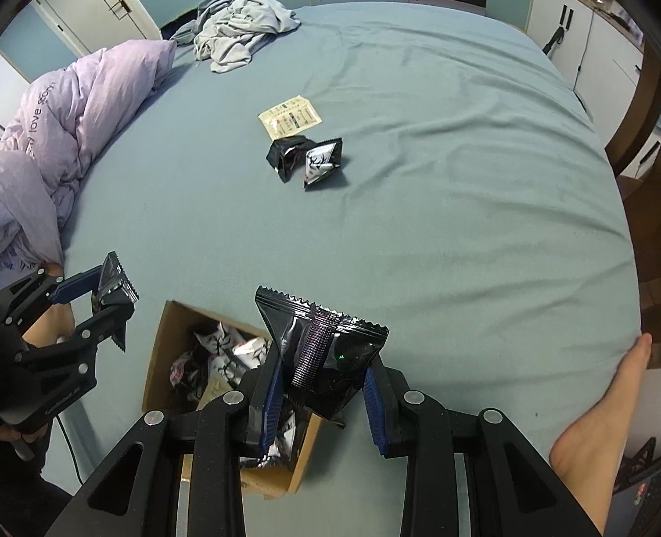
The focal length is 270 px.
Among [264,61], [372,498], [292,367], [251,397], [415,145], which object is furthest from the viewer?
[264,61]

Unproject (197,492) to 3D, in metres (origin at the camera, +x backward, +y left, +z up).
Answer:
(-0.038, 0.028, -0.048)

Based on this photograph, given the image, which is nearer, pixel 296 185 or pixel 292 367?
pixel 292 367

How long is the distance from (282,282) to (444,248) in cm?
18.0

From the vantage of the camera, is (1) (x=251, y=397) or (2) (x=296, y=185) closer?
(1) (x=251, y=397)

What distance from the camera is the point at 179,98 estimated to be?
0.465 meters

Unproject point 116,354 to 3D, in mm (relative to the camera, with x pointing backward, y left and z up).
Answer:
(-305, 328, -129)

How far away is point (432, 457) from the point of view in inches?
1.98

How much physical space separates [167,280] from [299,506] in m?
0.333

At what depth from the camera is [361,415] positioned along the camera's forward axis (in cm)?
24.2

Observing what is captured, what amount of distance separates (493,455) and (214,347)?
259 mm

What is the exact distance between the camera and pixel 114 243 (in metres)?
0.366

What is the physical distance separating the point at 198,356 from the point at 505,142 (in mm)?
476

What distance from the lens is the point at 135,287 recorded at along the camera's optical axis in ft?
1.081

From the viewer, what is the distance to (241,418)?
0.069 metres

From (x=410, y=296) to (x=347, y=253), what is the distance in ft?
0.264

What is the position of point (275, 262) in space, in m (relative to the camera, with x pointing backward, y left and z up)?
(-0.302, 0.061, 0.007)

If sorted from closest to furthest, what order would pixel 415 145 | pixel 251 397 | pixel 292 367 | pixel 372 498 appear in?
1. pixel 251 397
2. pixel 292 367
3. pixel 372 498
4. pixel 415 145

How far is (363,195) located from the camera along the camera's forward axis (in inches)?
12.11

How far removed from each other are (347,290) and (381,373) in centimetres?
19.0

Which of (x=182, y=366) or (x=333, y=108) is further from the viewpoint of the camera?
(x=333, y=108)

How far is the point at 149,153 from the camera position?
1.371ft

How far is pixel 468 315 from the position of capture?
25.1 cm
